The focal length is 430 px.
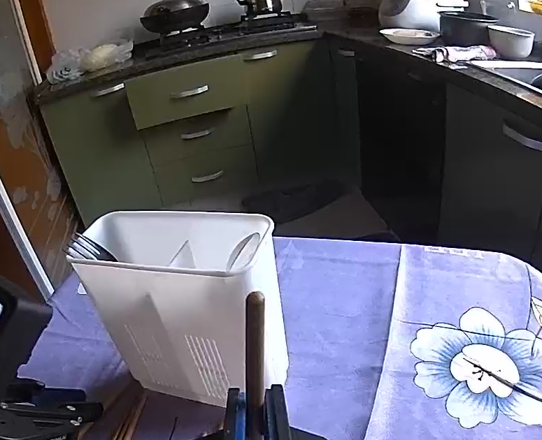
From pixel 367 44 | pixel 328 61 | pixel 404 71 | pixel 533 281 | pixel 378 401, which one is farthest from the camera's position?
pixel 328 61

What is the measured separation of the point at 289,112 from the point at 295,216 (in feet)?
1.59

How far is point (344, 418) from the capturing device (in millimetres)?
315

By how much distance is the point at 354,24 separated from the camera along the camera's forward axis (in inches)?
71.72

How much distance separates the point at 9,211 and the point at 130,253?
3.832 ft

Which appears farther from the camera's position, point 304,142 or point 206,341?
point 304,142

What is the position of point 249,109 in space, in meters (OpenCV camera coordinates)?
(-0.091, -0.496, 1.873)

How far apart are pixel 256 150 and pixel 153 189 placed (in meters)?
0.51

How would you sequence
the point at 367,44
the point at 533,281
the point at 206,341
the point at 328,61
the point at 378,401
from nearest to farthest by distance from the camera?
the point at 206,341 → the point at 378,401 → the point at 533,281 → the point at 367,44 → the point at 328,61

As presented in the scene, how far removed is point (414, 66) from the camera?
1161mm

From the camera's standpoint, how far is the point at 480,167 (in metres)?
0.98

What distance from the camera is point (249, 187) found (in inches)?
82.62

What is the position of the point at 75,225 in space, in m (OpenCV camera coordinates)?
(-0.930, -0.001, 1.922)

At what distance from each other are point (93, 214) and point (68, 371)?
1719mm

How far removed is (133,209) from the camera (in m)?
2.02

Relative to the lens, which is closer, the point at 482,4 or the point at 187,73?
the point at 482,4

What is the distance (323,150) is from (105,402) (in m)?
1.82

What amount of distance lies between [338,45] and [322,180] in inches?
27.88

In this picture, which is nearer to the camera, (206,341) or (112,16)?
(206,341)

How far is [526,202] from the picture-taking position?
82.2 cm

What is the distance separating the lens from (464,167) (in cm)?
106.0

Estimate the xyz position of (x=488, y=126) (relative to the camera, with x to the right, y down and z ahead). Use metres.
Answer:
(0.503, -0.236, 0.903)

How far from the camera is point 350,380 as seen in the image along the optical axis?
1.139 ft
